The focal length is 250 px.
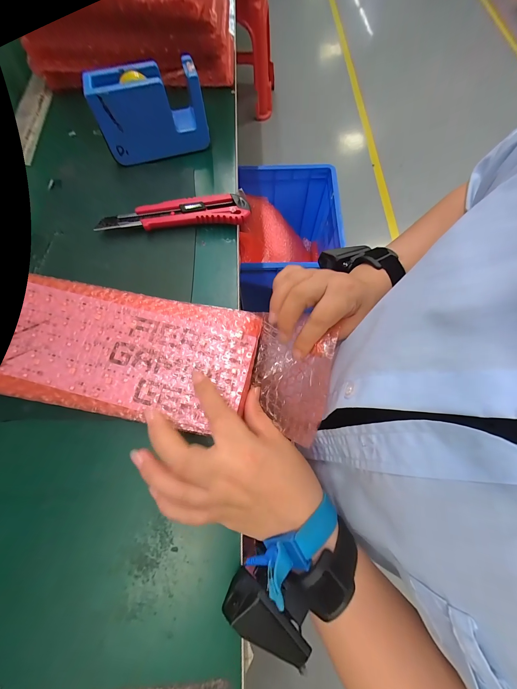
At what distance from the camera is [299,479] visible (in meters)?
0.19

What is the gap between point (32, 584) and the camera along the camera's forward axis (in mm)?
206

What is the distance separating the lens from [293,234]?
1.01m

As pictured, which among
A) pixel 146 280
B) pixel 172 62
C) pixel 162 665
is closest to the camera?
pixel 162 665

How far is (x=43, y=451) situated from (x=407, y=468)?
30.7cm

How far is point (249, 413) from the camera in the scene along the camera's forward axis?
228mm

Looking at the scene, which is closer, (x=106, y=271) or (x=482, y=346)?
(x=482, y=346)

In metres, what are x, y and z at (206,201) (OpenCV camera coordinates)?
(-0.061, -0.171, 0.297)

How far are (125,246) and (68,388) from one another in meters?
0.17

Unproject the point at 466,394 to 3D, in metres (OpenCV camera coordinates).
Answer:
(0.111, 0.027, 0.134)

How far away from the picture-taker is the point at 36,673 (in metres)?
0.18

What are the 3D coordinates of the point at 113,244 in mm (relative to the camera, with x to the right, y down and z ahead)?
(-173, -119, 298)

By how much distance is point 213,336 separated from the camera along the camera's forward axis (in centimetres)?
24.1

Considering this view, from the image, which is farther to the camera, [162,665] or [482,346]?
[162,665]

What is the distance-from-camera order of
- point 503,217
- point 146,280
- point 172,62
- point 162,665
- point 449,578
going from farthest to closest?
point 172,62 → point 146,280 → point 162,665 → point 503,217 → point 449,578

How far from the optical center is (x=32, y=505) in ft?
0.74

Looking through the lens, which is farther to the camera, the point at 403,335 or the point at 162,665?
the point at 162,665

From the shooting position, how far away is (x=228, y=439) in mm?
185

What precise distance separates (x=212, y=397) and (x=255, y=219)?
0.89 metres

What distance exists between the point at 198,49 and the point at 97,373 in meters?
0.45

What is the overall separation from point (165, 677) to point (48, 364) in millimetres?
265

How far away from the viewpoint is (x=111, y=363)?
0.24m

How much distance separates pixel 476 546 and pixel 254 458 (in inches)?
4.85
